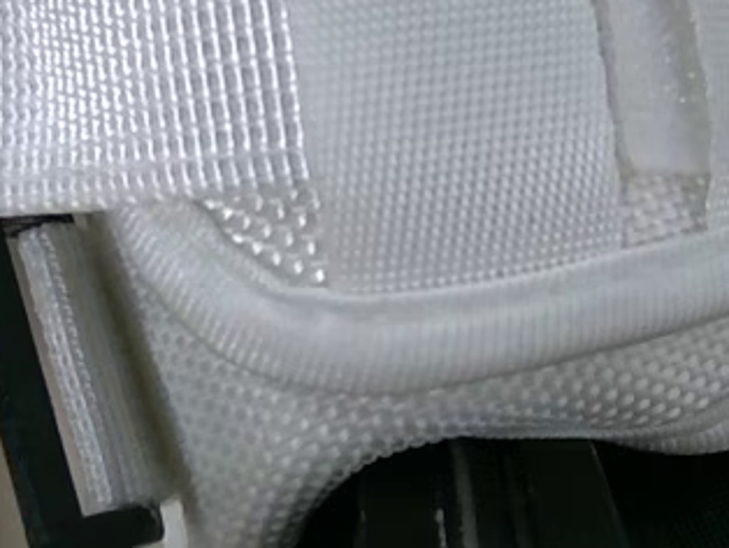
Q1. Checking: how far is the surface at 217,391 from my camera right now (centimetres)? Leave out the unit.
A1. 6.7

Q2. From where this photo was taken, how far away is the surface at 77,402 (centimetres)? Leave out the unit.
A2. 6.6

Q3. What's the distance to the surface at 77,193 from the camera position (centimetres)? Leave out the unit.
A3. 6.7

